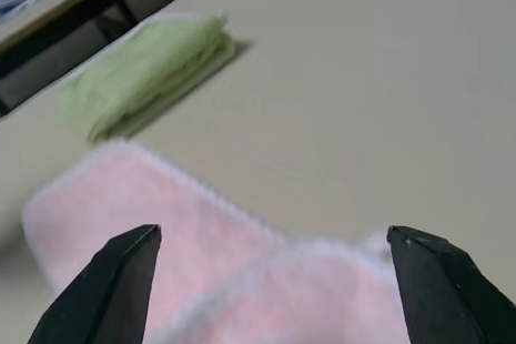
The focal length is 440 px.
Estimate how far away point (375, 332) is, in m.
0.184
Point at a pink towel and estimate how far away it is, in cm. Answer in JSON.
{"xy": [122, 188], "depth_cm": 34.2}
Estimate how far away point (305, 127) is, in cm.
31.3
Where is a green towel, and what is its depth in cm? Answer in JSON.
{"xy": [173, 51], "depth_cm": 40.8}
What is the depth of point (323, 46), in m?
0.383
